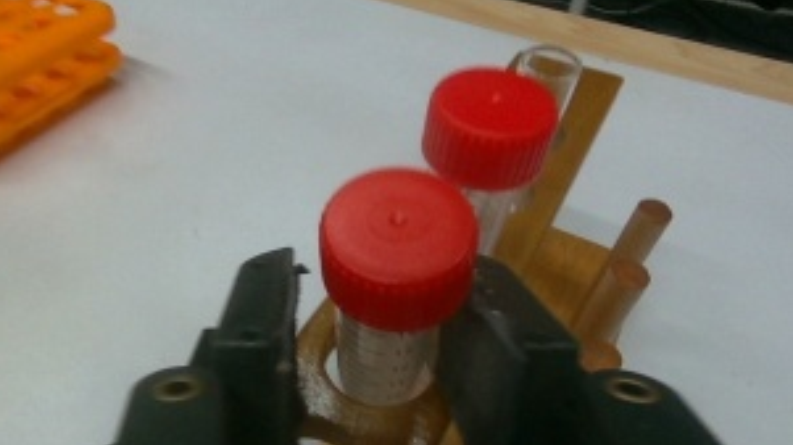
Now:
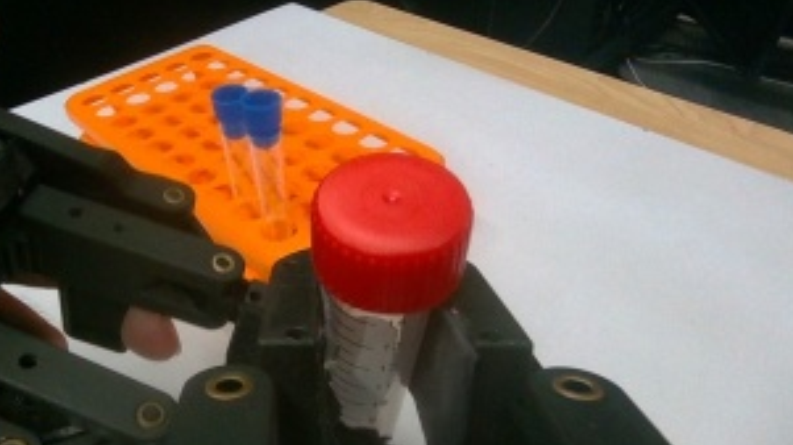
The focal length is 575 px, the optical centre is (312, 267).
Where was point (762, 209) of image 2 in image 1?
[419, 39]
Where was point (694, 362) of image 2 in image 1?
[343, 156]
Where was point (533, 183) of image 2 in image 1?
[227, 40]
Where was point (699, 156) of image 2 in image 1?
[375, 5]
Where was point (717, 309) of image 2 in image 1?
[369, 115]
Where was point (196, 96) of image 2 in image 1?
out of view
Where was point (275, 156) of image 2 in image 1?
out of view
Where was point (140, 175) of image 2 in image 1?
out of view
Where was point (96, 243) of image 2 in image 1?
out of view
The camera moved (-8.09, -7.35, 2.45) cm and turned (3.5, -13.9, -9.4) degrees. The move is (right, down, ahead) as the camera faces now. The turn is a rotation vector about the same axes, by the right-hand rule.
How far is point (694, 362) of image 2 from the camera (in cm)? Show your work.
Same point in image 1: (343, 156)
Lens distortion: small
With the camera's turn undone = (343, 156) rotated by (-3.5, 13.9, 9.4) degrees = (502, 206)
Disparity in x = 502 − 694 = -192 px
Pixels from centre = 502 − 312 = 190 px
Depth = (focal length × move right − pixels from centre × move ahead) / disparity = (575 × (-8.09) − 190 × 2.45) / (-192) = (-4651.75 − 465.5) / (-192) = -5117.25 / (-192) = 26.7 cm
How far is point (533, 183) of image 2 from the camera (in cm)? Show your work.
Same point in image 1: (227, 40)
Lens distortion: small
With the camera's turn undone = (227, 40) rotated by (-3.5, 13.9, 9.4) degrees = (402, 80)
Disparity in x = 402 − 533 = -131 px
Pixels from centre = 402 − 312 = 90 px
Depth = (focal length × move right − pixels from centre × move ahead) / disparity = (575 × (-8.09) − 90 × 2.45) / (-131) = (-4651.75 − 220.5) / (-131) = -4872.25 / (-131) = 37.2 cm
